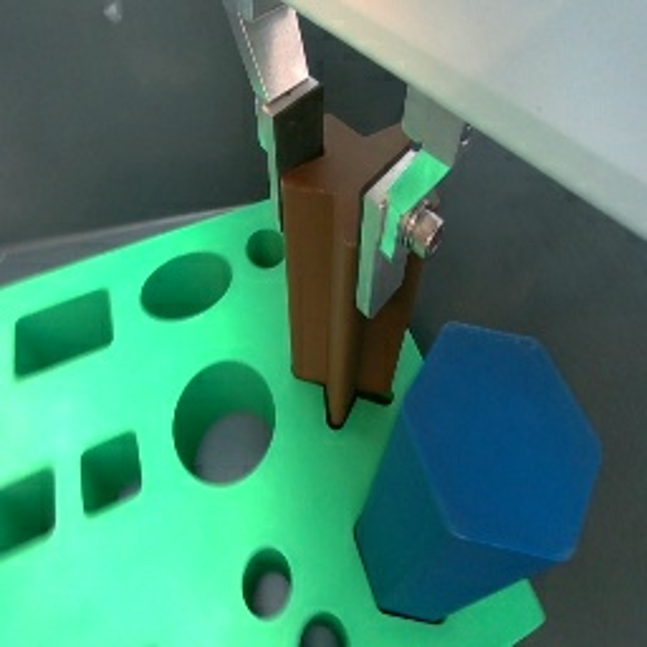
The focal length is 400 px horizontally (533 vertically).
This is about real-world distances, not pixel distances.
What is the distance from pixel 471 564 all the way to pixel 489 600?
95 mm

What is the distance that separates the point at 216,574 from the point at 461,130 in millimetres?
164

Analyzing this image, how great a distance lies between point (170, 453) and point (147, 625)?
0.057 m

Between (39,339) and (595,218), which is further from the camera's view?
(39,339)

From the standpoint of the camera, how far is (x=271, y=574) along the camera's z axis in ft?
0.707

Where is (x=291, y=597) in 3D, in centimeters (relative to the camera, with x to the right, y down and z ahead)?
(-1.1, 9.0, 17.1)

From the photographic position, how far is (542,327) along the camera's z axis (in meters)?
0.223

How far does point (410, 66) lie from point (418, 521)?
0.082 meters

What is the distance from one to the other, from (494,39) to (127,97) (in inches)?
11.07

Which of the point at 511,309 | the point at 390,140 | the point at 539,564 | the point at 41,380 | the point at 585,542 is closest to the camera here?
the point at 539,564

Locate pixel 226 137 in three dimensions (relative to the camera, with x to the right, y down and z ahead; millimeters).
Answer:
(-71, -110, 312)

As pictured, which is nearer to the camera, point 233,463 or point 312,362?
point 312,362

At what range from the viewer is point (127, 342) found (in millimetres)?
223

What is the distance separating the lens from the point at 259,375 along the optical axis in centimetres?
22.0

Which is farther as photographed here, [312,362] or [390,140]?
[312,362]

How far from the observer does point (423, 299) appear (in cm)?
28.5

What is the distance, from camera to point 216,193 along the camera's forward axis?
1.102 feet

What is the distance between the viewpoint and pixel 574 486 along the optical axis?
0.303ft

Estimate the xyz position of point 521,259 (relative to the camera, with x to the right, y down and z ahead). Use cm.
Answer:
(12.5, -2.9, 23.8)

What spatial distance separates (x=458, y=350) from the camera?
10.9 cm

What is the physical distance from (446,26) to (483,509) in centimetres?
7.6

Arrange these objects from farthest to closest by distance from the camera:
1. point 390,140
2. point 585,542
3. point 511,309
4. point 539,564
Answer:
point 511,309 → point 585,542 → point 390,140 → point 539,564

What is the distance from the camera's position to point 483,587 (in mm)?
114
